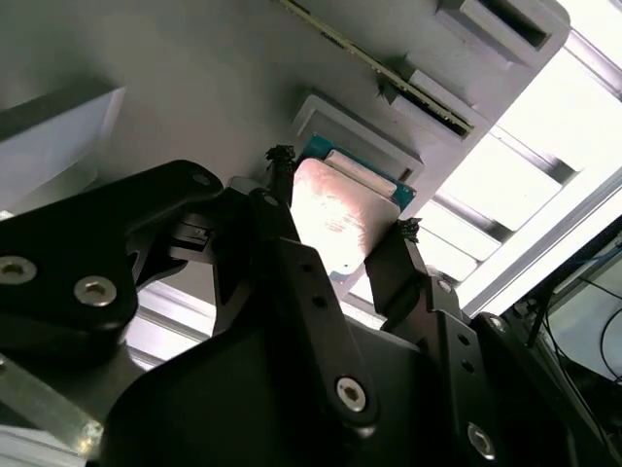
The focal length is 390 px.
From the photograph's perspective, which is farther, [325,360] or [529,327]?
[529,327]

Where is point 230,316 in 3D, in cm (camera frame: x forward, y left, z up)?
(9.5, 1.9, -2.1)

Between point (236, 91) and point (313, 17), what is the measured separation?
4.7cm

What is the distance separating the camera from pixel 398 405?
0.072 metres

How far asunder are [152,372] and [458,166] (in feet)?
0.534

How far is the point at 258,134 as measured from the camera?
171mm

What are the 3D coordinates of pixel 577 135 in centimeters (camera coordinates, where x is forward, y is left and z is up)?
(17.3, -12.2, 4.3)

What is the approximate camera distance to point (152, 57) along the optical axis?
155 mm

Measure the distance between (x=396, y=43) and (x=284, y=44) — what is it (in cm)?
4.4

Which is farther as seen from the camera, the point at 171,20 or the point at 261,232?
the point at 171,20

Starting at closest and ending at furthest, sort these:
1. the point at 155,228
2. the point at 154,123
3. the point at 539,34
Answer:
the point at 155,228 → the point at 539,34 → the point at 154,123

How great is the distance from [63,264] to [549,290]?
1173mm

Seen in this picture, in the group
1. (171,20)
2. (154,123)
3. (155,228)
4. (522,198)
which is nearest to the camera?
(155,228)

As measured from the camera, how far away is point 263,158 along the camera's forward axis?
17.6cm

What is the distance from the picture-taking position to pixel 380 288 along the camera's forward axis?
0.462 ft

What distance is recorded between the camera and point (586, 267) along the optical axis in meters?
0.934

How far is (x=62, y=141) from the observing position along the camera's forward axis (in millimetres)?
138

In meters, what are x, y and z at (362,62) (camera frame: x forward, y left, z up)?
(0.153, -0.021, 0.067)

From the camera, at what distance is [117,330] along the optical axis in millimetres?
61

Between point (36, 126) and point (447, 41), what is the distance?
0.482 feet

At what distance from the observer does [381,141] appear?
0.524 ft

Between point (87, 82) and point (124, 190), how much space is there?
10.0 cm

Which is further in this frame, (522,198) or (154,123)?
(522,198)
